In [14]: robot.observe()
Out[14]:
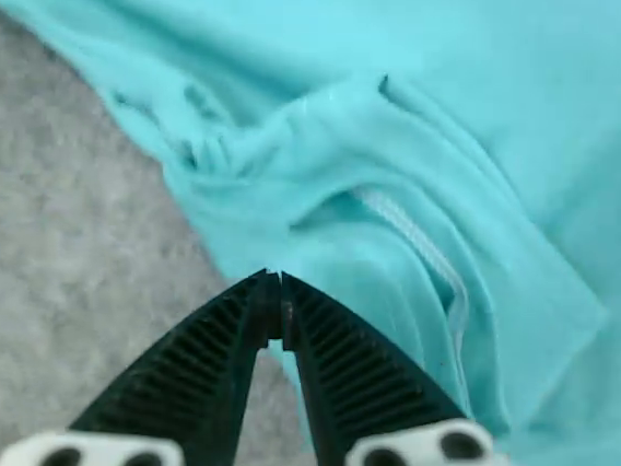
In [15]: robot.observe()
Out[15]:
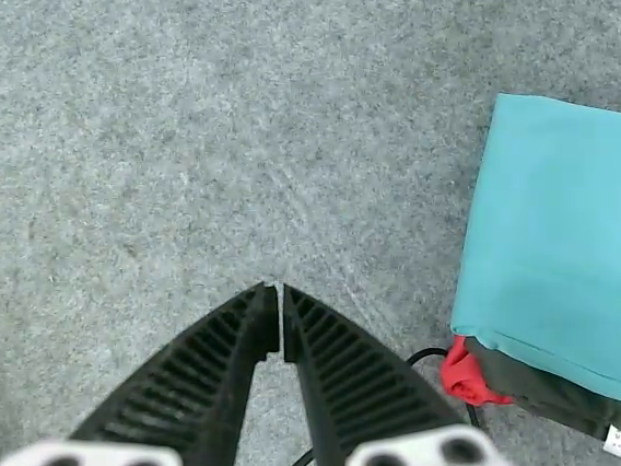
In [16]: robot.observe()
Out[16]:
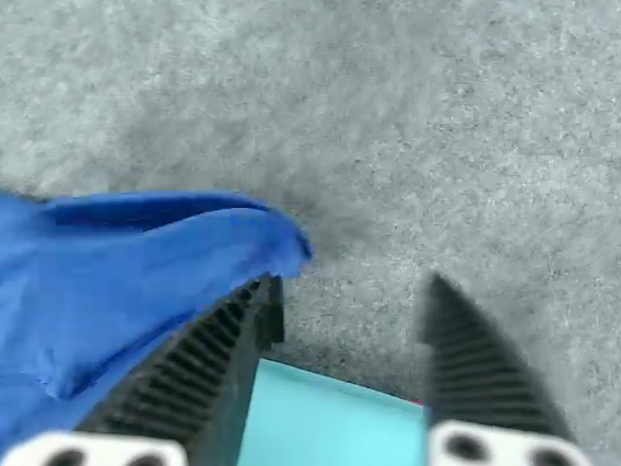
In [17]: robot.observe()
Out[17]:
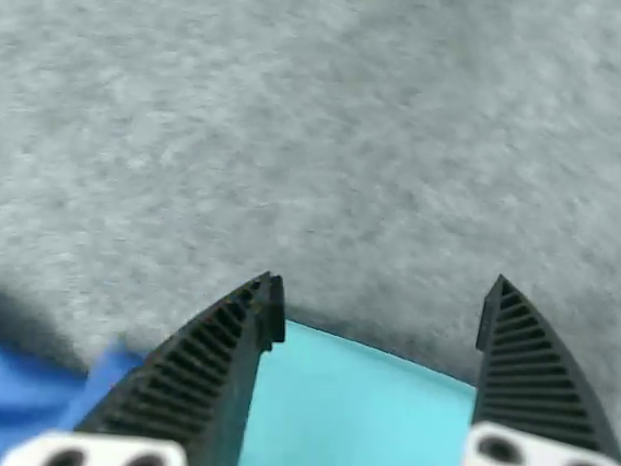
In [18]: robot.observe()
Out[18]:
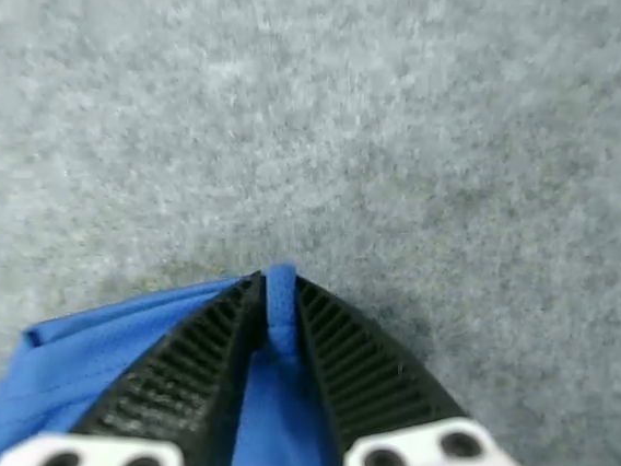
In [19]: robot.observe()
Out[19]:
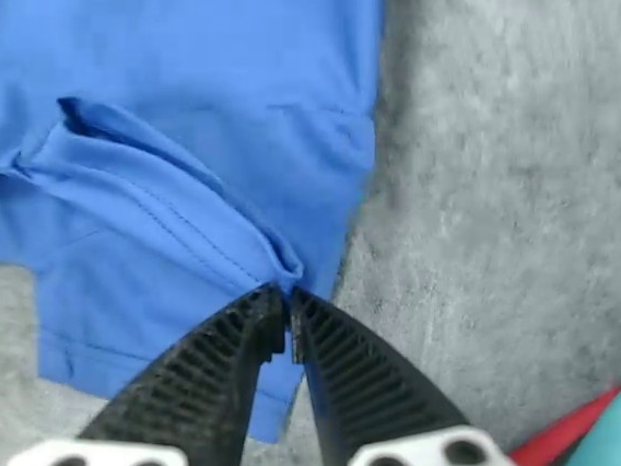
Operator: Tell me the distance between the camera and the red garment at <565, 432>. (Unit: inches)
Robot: 8.7 inches
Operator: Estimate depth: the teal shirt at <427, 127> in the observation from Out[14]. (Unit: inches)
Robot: 5.3 inches
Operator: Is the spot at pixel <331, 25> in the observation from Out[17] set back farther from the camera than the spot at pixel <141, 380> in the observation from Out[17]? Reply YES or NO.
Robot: YES
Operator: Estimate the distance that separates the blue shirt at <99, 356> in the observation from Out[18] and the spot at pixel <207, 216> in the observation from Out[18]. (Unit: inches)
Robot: 2.0 inches
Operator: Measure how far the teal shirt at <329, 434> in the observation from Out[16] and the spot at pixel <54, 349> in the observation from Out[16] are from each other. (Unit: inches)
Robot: 4.6 inches
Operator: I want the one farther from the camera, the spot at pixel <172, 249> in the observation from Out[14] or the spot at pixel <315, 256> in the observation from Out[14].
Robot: the spot at pixel <172, 249> in the observation from Out[14]
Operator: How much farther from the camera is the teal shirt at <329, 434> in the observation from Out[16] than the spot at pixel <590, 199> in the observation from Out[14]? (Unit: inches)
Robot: 2.9 inches
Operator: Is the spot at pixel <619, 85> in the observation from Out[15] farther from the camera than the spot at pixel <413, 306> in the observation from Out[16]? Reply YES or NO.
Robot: YES
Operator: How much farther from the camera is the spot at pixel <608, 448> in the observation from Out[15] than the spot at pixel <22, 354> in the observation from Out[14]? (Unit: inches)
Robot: 1.9 inches
